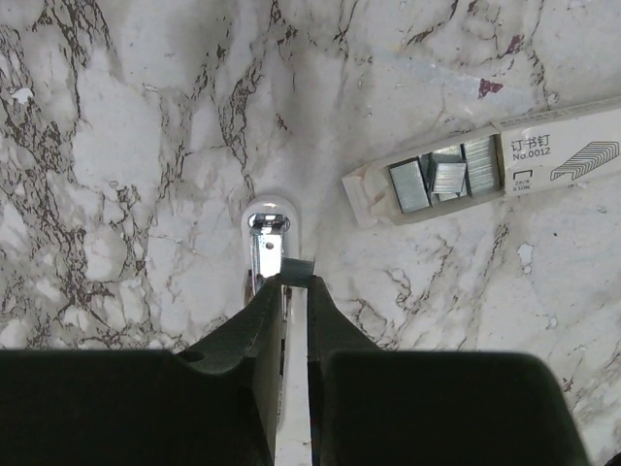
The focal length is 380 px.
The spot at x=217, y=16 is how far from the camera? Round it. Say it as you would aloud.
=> fourteen centimetres
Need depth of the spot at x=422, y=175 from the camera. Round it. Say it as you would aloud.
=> sixteen centimetres
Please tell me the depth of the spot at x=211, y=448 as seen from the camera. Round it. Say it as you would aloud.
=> six centimetres
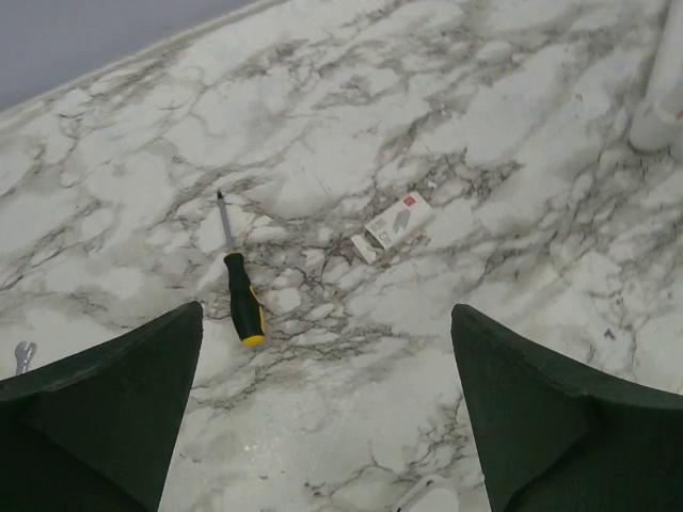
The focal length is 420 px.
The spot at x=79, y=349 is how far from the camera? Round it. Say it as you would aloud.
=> thirty-six centimetres
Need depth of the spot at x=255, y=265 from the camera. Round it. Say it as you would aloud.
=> thirty-eight centimetres
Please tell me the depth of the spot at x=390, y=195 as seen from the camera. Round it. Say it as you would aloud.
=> forty centimetres
